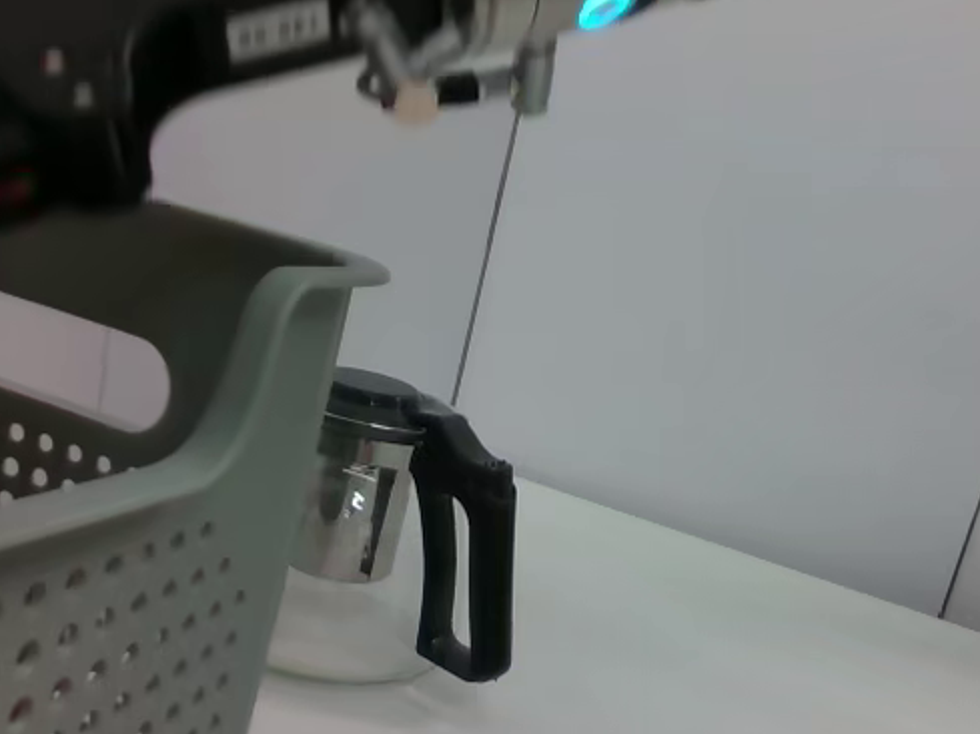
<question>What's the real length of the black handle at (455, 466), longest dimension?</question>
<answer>10.8 cm.</answer>
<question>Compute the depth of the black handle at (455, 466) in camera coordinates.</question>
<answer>47.9 cm.</answer>
